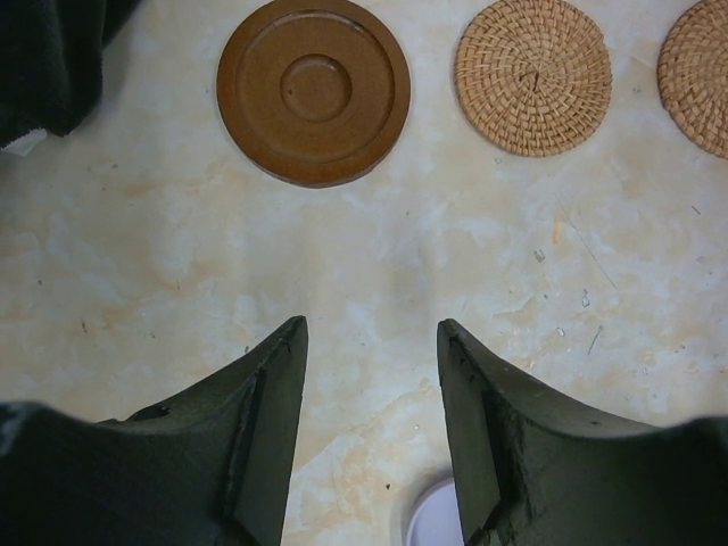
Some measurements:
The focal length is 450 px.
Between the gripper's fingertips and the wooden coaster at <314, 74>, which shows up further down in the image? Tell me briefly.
In the image, the gripper's fingertips appear further down.
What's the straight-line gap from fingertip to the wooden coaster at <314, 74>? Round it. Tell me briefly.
0.17 metres in a straight line.
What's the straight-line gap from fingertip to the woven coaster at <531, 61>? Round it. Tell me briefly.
0.21 metres in a straight line.
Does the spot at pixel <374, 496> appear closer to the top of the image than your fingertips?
No.
